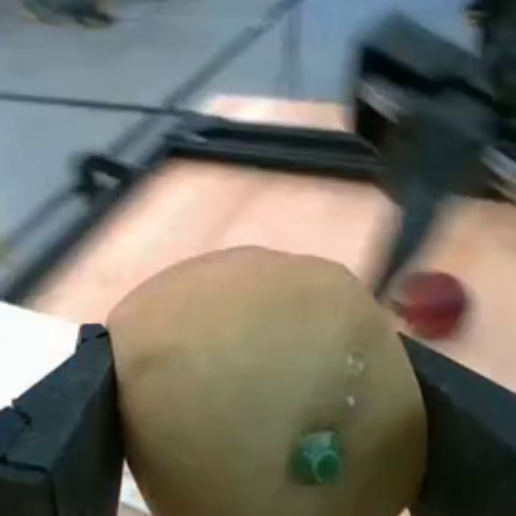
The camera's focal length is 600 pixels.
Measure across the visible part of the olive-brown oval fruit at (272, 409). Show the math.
Physical size ≈ 4.4 cm
Edge pixels: (122, 431), (419, 389)
Apparent size = √((419 − 122)² + (431 − 389)²) = 300 px
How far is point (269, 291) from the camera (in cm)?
8.9
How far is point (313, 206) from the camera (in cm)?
59.2
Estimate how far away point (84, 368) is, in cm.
8.8
